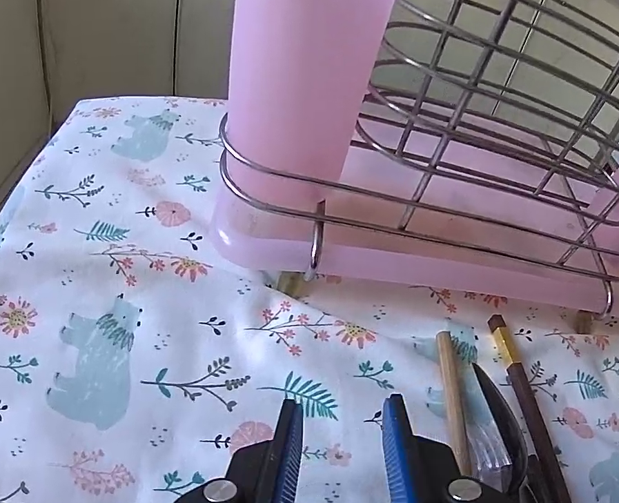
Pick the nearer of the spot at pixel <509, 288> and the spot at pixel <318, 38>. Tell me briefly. It's the spot at pixel <318, 38>.
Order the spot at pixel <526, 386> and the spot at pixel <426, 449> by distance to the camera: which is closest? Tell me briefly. The spot at pixel <426, 449> is the nearer one.
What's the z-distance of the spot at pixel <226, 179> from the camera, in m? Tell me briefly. Maybe 0.19 metres.
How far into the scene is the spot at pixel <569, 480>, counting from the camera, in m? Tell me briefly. It's about 0.15 metres away.
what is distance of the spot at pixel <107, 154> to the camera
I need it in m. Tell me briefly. It's roughly 0.25 metres from the lens.
